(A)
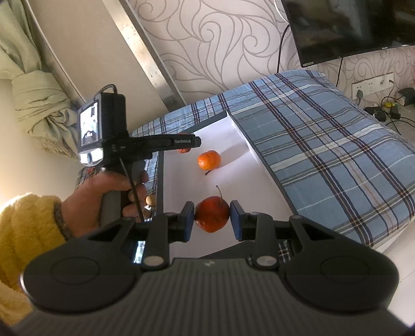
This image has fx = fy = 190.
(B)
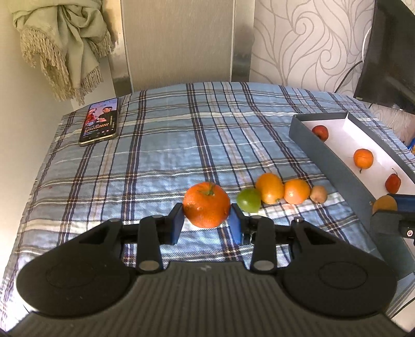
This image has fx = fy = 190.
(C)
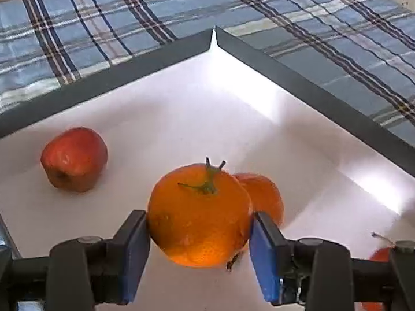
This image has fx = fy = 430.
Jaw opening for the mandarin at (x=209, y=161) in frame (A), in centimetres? approx. 4.1 cm
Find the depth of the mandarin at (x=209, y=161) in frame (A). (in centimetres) approx. 33.4 cm
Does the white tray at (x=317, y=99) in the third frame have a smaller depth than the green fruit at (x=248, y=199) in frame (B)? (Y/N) N
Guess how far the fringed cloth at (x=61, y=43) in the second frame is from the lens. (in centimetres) approx. 24.6 cm
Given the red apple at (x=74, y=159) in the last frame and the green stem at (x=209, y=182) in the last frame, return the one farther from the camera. the red apple
